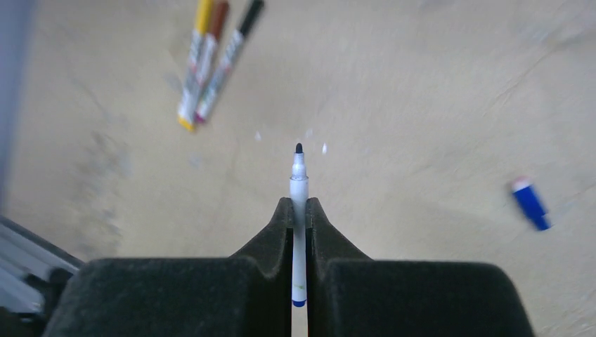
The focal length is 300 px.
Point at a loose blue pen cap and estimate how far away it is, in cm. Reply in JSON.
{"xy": [530, 204], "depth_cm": 21.9}
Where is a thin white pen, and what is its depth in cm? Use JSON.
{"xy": [299, 184], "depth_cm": 13.0}
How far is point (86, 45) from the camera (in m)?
0.399
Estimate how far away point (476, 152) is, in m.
0.240
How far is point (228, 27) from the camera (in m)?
0.321
